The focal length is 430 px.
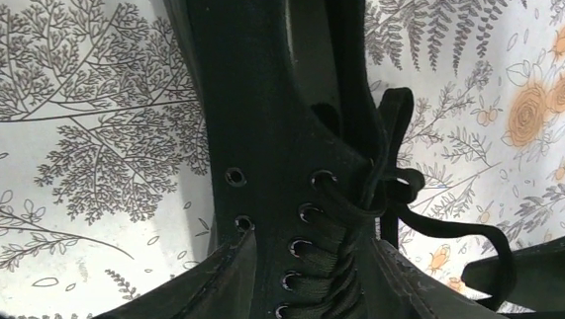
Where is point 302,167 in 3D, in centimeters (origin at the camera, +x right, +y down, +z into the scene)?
(0.7, 0.3, 14.8)

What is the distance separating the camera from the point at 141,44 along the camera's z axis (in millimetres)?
171

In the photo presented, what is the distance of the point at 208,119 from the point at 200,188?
0.051 m

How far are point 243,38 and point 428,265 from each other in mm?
215

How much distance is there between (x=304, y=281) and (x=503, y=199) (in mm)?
204

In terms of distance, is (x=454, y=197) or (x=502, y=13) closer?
(x=502, y=13)

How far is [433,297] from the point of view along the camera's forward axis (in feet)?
0.280

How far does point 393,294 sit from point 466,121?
197 mm

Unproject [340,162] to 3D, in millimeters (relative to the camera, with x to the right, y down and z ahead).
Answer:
(20, 1, 145)

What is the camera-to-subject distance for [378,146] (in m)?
0.147

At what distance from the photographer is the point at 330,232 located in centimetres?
16.1

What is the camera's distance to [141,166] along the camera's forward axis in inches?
7.14

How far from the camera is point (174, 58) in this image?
0.582ft

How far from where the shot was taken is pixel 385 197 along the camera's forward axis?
155 millimetres

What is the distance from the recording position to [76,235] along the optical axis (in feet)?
0.579

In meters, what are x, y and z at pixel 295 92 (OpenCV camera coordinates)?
(0.004, -0.021, 0.138)

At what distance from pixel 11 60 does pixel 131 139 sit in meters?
0.046

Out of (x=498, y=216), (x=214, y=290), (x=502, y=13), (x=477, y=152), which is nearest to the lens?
(x=214, y=290)

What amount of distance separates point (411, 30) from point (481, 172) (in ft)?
0.384

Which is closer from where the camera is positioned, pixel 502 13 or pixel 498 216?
pixel 502 13

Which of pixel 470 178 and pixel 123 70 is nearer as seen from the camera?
pixel 123 70

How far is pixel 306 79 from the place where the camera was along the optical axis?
149 mm

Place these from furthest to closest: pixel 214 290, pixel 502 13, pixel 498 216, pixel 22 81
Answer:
pixel 498 216, pixel 502 13, pixel 22 81, pixel 214 290
